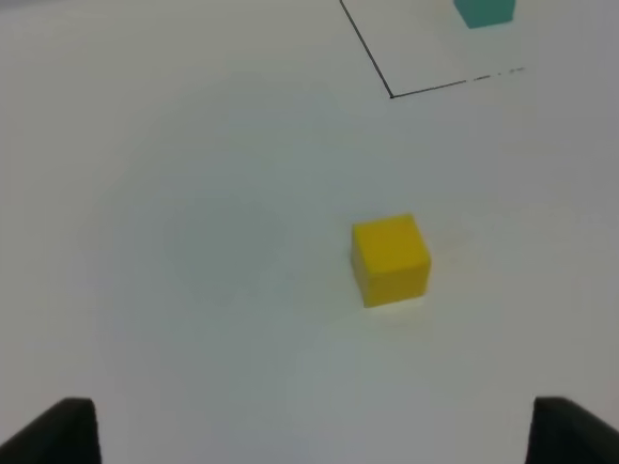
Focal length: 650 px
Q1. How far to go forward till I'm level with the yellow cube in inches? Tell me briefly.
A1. Estimated 9.3 inches.

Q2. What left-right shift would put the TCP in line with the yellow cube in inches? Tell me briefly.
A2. That's 1.9 inches right.

